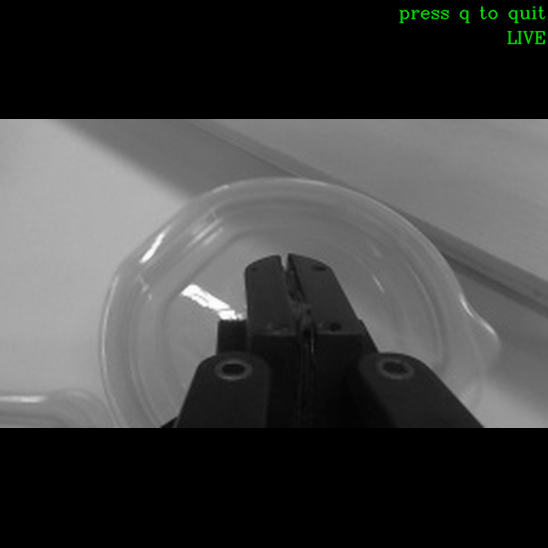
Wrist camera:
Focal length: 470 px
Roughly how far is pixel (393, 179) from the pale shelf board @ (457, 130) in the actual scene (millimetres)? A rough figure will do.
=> 43 mm
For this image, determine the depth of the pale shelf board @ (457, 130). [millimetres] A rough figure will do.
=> The camera is 228 mm from the pale shelf board @ (457, 130).
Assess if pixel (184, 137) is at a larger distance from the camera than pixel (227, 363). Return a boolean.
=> true
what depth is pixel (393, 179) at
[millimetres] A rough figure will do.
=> The camera is 217 mm from pixel (393, 179).
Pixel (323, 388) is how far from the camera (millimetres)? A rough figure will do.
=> About 80 mm from the camera.
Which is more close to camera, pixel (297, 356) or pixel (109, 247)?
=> Pixel (297, 356).
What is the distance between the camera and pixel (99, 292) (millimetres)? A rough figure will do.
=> It's about 222 mm away.
